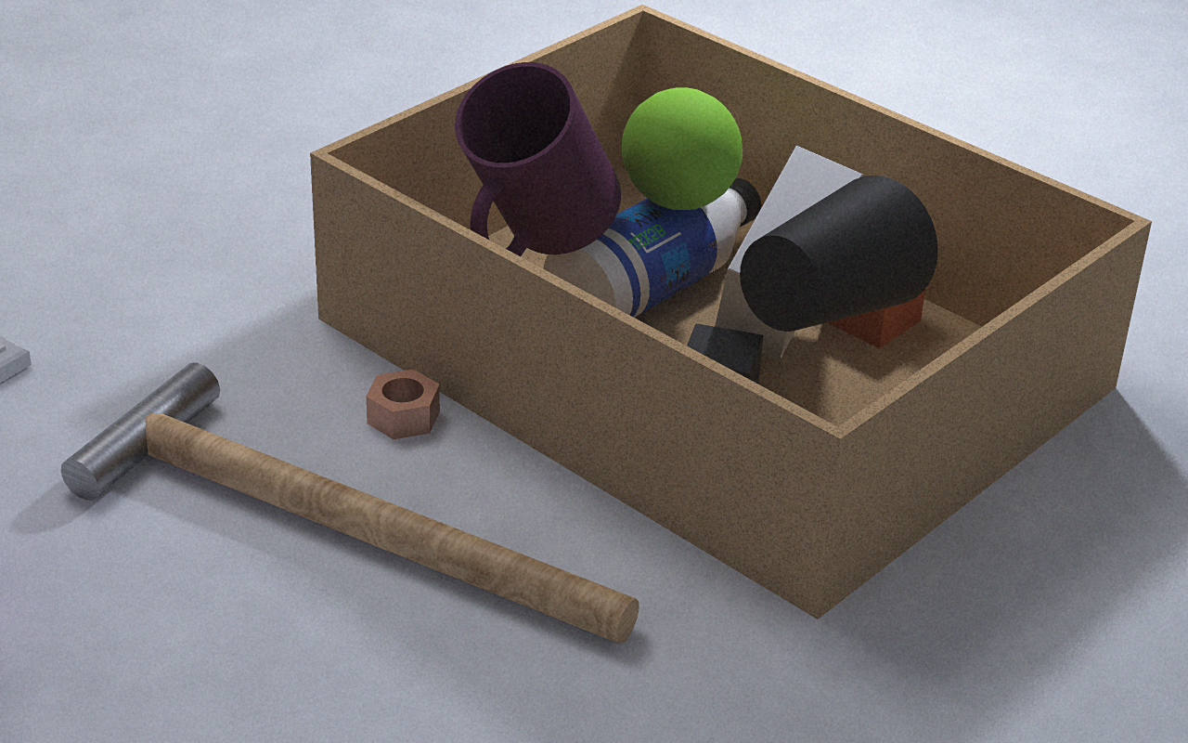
Say the depth of the cup at (x=842, y=256). Give it in meters.
The cup at (x=842, y=256) lies at roughly 1.14 m from the camera.

Guess how far the bottle at (x=657, y=250) is from the lens. Give it in meters.
The distance between the lens and the bottle at (x=657, y=250) is 1.31 m.

From this vantage point, how far off is the nut at (x=403, y=404)? Give it in meters.
Seen from the camera, the nut at (x=403, y=404) lies at a depth of 1.22 m.

The spot at pixel (x=781, y=415) — depth? Give it in meters.
The camera sees the spot at pixel (x=781, y=415) at a depth of 1.07 m.

Estimate depth: the mug at (x=548, y=183). Give it in meters.
From where the picture was taken, the mug at (x=548, y=183) is about 1.23 m away.

